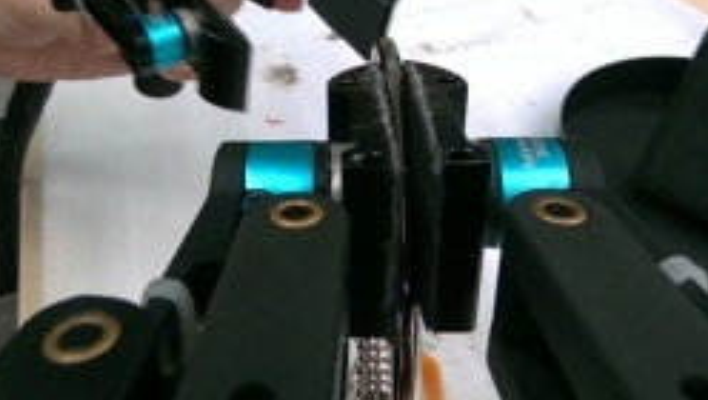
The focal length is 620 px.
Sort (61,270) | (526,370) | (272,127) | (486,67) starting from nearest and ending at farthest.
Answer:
(526,370)
(61,270)
(272,127)
(486,67)

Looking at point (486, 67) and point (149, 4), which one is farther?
point (486, 67)

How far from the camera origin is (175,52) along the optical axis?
0.170m

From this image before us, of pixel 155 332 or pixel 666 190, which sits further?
pixel 666 190

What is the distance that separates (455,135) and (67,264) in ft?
0.945

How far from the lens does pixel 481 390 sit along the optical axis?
0.269m

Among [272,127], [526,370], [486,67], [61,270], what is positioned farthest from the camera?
[486,67]

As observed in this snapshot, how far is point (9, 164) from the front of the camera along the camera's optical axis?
1.345 ft

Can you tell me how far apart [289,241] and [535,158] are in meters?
0.042

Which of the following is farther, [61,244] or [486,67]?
[486,67]

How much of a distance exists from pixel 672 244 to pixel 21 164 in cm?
39.8

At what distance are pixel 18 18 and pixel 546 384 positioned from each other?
0.795 feet

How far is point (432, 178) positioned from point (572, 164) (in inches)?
0.85

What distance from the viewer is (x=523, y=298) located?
3.10 inches

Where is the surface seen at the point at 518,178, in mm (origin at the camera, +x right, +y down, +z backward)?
(24, -3, -91)

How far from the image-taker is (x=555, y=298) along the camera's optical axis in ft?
0.215

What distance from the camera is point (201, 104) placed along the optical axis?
16.59 inches

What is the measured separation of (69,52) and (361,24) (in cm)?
15.1

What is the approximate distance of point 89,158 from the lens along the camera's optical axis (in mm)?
384

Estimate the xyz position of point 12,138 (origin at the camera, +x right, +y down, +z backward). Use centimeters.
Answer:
(-22.8, -4.1, -40.7)

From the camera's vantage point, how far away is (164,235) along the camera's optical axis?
33.6cm

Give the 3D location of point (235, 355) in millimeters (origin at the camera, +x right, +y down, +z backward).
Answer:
(-10, 13, -55)

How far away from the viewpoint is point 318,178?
3.64 inches
